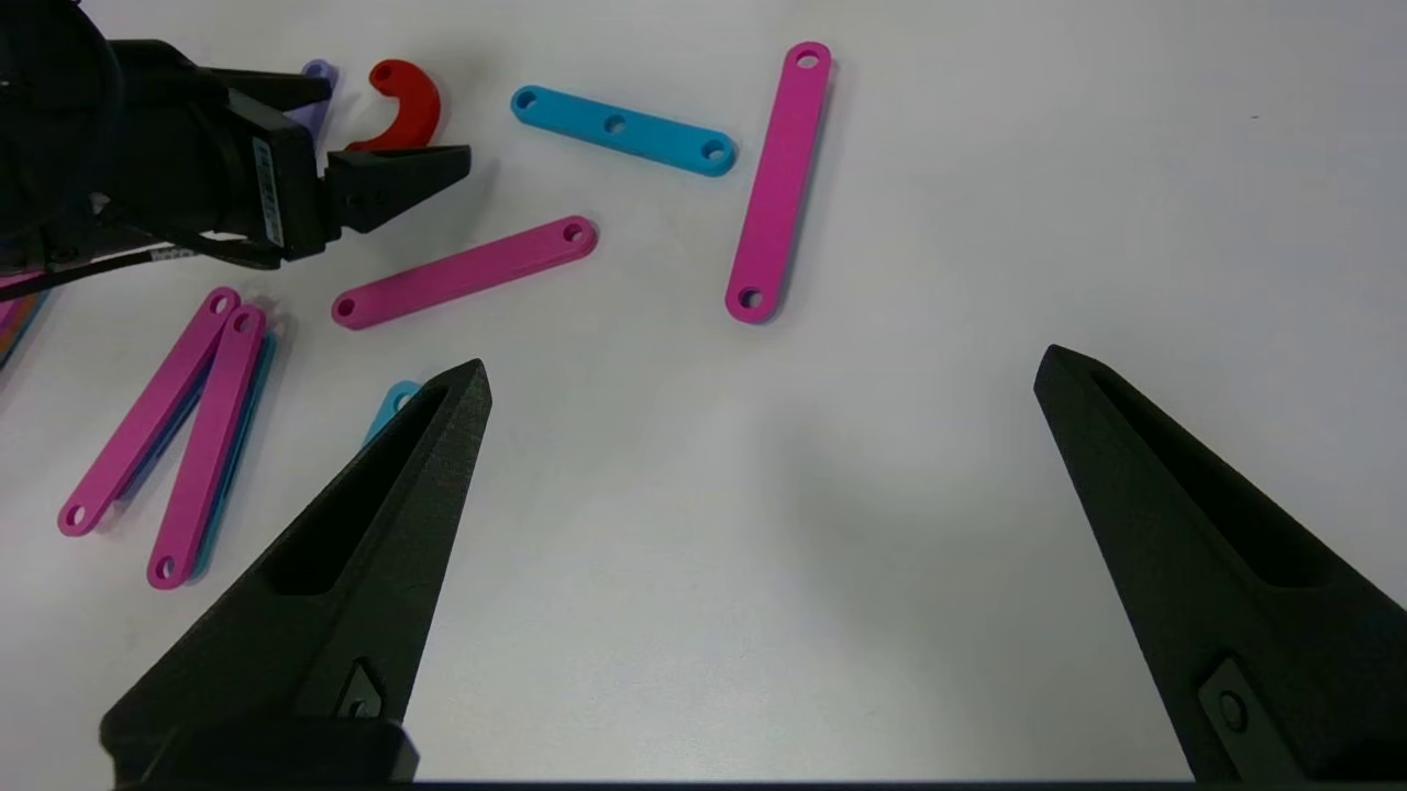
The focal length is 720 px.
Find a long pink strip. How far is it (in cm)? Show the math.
Location: (148, 415)
Edges: (68, 534), (234, 291)
Apparent size = sqrt((234 - 68)^2 + (534 - 291)^2) = 294 px
Actual size ≈ 12.9 cm
Depth = focal length * actual size / apparent size = 720 * 12.9 / 294 = 31.6 cm
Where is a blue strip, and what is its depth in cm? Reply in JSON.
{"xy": [686, 146], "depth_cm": 31.0}
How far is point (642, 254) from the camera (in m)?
0.307
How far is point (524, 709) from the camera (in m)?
0.258
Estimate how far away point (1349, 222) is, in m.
0.249
